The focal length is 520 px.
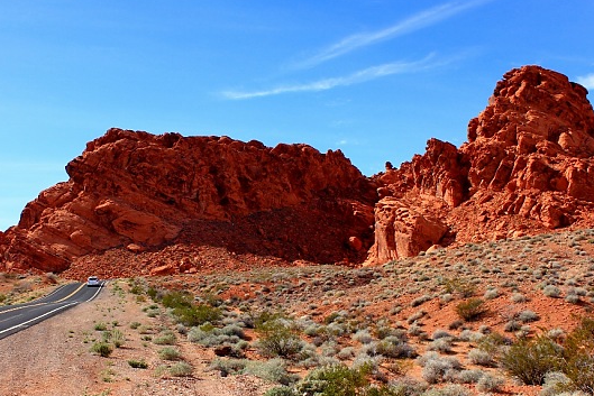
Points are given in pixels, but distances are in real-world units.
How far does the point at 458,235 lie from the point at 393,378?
147ft

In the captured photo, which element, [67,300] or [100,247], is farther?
[100,247]

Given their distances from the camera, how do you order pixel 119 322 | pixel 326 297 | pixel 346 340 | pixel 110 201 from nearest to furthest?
1. pixel 346 340
2. pixel 119 322
3. pixel 326 297
4. pixel 110 201

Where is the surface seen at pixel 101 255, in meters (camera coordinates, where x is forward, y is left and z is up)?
(72.48, 28.39, -8.33)

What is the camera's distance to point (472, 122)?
69.3 meters

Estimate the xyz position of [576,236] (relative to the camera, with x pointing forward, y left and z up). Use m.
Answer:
(35.98, -18.21, -2.61)

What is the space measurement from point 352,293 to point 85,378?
805 inches

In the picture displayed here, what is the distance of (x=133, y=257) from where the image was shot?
72200 mm

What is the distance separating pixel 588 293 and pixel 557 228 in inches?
1229

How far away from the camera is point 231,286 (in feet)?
135

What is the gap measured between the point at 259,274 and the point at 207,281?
243 inches

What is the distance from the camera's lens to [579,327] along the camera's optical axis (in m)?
16.0

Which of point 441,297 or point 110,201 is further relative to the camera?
point 110,201

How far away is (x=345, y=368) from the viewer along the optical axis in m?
10.0

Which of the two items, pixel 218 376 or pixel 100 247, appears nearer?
pixel 218 376

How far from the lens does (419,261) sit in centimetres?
3946

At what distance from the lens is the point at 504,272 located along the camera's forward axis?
89.8 feet

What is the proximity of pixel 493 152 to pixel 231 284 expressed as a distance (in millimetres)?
34716

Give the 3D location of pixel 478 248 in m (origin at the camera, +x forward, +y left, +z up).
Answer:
(39.39, -13.21, -3.79)

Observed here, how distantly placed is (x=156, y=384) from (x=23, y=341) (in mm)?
7920

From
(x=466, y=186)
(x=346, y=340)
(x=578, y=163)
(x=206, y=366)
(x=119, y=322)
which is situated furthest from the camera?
(x=466, y=186)

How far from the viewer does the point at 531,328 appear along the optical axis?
58.6ft

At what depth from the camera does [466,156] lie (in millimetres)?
64942
